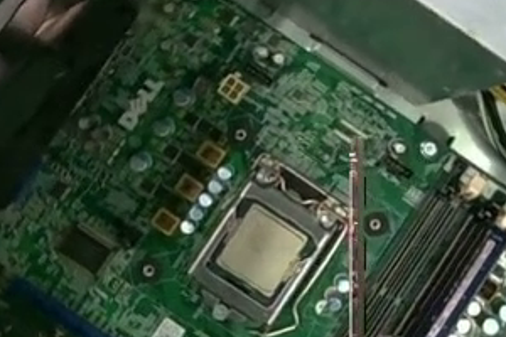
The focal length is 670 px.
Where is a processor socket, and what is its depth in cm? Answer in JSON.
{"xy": [282, 223], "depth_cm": 30.5}
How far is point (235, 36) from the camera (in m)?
0.312
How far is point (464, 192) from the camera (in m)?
0.302
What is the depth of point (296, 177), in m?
0.310
